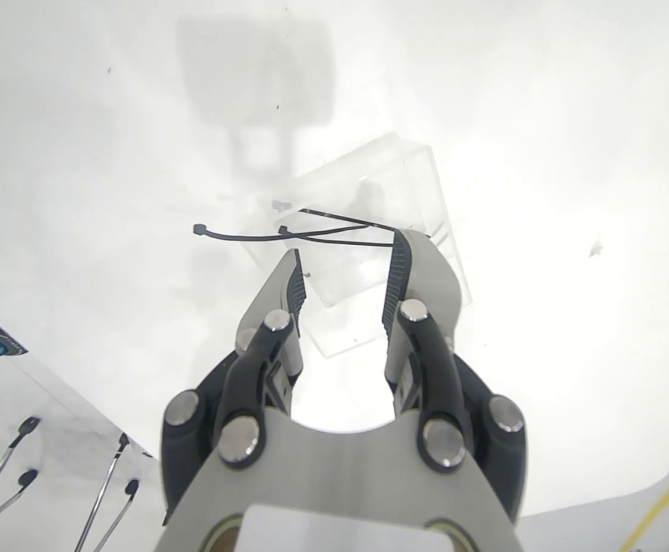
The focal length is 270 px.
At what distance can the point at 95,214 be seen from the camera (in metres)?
0.154

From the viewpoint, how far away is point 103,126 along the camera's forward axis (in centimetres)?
13.0

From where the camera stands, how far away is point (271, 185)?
0.488 feet

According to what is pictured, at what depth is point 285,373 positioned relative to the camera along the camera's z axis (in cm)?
8.7

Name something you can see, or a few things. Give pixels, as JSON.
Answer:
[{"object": "clear plastic box", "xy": [417, 183]}]

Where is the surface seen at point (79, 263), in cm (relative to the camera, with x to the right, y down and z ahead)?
(-15.6, -0.9, 17.0)

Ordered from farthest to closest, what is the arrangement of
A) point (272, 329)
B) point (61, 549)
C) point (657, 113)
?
point (61, 549)
point (657, 113)
point (272, 329)

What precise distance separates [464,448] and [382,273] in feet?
0.434

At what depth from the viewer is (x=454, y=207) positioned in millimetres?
160

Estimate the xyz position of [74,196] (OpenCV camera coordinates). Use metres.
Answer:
(-0.141, -0.044, 0.148)

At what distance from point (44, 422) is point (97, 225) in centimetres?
178.9

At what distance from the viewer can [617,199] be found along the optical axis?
16.2 cm

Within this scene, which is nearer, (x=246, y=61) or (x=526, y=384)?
(x=246, y=61)

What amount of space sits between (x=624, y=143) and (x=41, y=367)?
1707 millimetres

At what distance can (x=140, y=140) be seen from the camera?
0.438ft

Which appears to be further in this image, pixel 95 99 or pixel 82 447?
pixel 82 447

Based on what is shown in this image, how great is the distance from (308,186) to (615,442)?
464mm

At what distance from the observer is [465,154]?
0.470 ft
